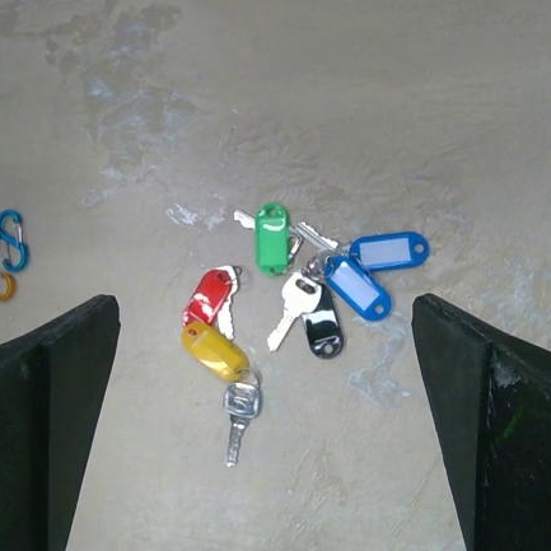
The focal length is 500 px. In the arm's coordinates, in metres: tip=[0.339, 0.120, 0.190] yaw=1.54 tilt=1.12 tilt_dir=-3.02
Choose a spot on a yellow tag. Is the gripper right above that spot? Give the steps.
Yellow tag: pixel (201, 340)
Spot straight below the gripper: (352, 330)
Gap right in the picture ≈ -0.097 m
Gap up in the picture ≈ -0.005 m
Picture right, in the arm's axes = (cos(yaw), sin(yaw)) = (cos(1.54), sin(1.54)) = (0.031, 1.000)
Picture up, in the arm's axes = (-sin(yaw), cos(yaw)) = (-1.000, 0.031)
Move = gap right × picture right + gap up × picture up = -0.097 × (0.031, 1.000) + (-0.005) × (-1.000, 0.031) = (0.002, -0.097) m
Goal = tip + move = (0.339, 0.120) + (0.002, -0.097) = (0.341, 0.023) m
Distance to move = √(0.002² + (-0.097)²) = 0.097 m
Lined up (within 0.02 m)? 0.097 ≥ 0.02, so no
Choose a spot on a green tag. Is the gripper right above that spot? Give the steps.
Green tag: pixel (272, 216)
Spot straight below the gripper: (352, 330)
Gap right in the picture ≈ -0.048 m
Gap up in the picture ≈ 0.076 m
Picture right, in the arm's axes = (cos(yaw), sin(yaw)) = (cos(1.54), sin(1.54)) = (0.031, 1.000)
Picture up, in the arm's axes = (-sin(yaw), cos(yaw)) = (-1.000, 0.031)
Move = gap right × picture right + gap up × picture up = -0.048 × (0.031, 1.000) + 0.076 × (-1.000, 0.031) = (-0.077, -0.046) m
Goal = tip + move = (0.339, 0.120) + (-0.077, -0.046) = (0.262, 0.074) m
Distance to move = √((-0.077)² + (-0.046)²) = 0.090 m
Lined up (within 0.02 m)? 0.090 ≥ 0.02, so no
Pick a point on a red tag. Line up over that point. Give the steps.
Red tag: pixel (213, 290)
Spot straight below the gripper: (352, 330)
Gap right in the picture ≈ -0.092 m
Gap up in the picture ≈ 0.028 m
Picture right, in the arm's axes = (cos(yaw), sin(yaw)) = (cos(1.54), sin(1.54)) = (0.031, 1.000)
Picture up, in the arm's axes = (-sin(yaw), cos(yaw)) = (-1.000, 0.031)
Move = gap right × picture right + gap up × picture up = -0.092 × (0.031, 1.000) + 0.028 × (-1.000, 0.031) = (-0.031, -0.091) m
Goal = tip + move = (0.339, 0.120) + (-0.031, -0.091) = (0.308, 0.029) m
Distance to move = √((-0.031)² + (-0.091)²) = 0.096 m
Already lined up (within 0.02 m)? 0.096 ≥ 0.02, so no
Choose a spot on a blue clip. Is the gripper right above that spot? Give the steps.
Blue clip: pixel (6, 239)
Spot straight below the gripper: (352, 330)
Gap right in the picture ≈ -0.269 m
Gap up in the picture ≈ 0.076 m
Picture right, in the arm's axes = (cos(yaw), sin(yaw)) = (cos(1.54), sin(1.54)) = (0.031, 1.000)
Picture up, in the arm's axes = (-sin(yaw), cos(yaw)) = (-1.000, 0.031)
Move = gap right × picture right + gap up × picture up = -0.269 × (0.031, 1.000) + 0.076 × (-1.000, 0.031) = (-0.084, -0.267) m
Goal = tip + move = (0.339, 0.120) + (-0.084, -0.267) = (0.255, -0.147) m
Distance to move = √((-0.084)² + (-0.267)²) = 0.280 m
Lined up (within 0.02 m)? 0.280 ≥ 0.02, so no
